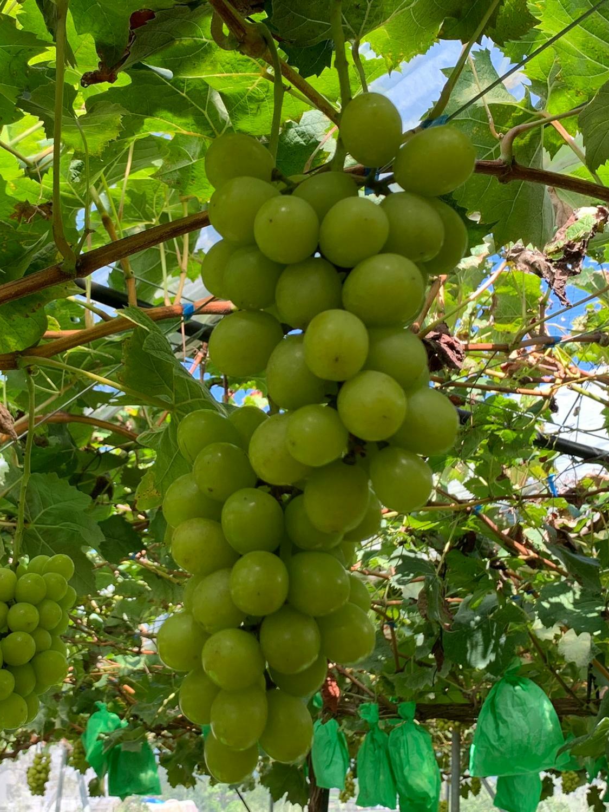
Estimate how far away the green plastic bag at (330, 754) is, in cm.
453.9
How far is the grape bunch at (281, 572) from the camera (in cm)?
61.9
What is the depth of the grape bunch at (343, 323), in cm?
59.8
